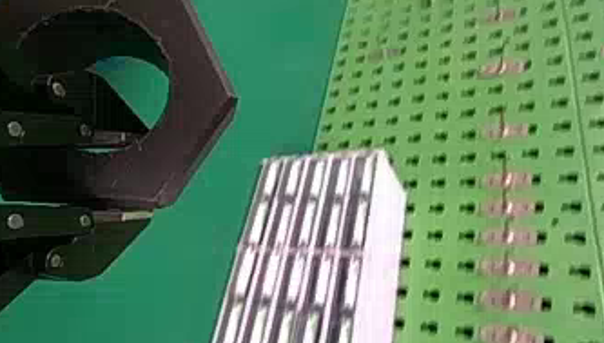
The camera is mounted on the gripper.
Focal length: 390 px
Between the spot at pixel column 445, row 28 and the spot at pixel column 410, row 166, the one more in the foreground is the spot at pixel column 410, row 166.
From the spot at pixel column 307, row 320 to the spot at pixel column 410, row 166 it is 37 centimeters.
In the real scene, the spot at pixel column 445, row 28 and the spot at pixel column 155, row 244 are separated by 76 centimeters, point to point.
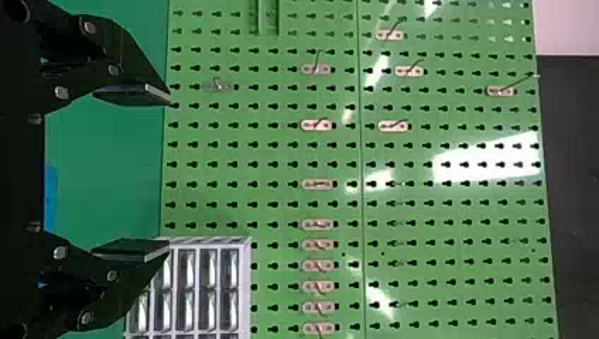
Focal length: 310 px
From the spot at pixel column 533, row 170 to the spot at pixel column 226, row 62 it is 85 centimeters.
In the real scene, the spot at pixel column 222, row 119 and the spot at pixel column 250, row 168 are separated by 14 centimeters, point to point.
